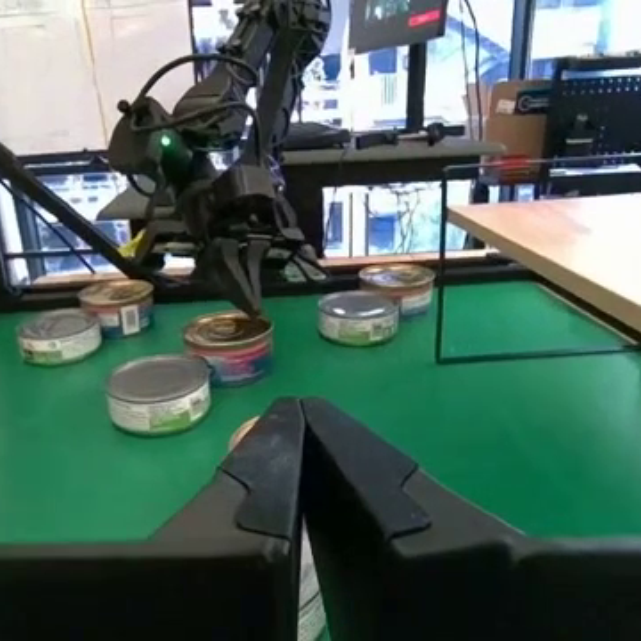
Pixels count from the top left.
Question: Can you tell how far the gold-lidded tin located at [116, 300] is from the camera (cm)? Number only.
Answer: 66.1

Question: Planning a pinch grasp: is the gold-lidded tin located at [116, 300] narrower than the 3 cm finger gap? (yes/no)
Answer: No.

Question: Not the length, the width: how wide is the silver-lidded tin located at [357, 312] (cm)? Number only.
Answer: 8.0

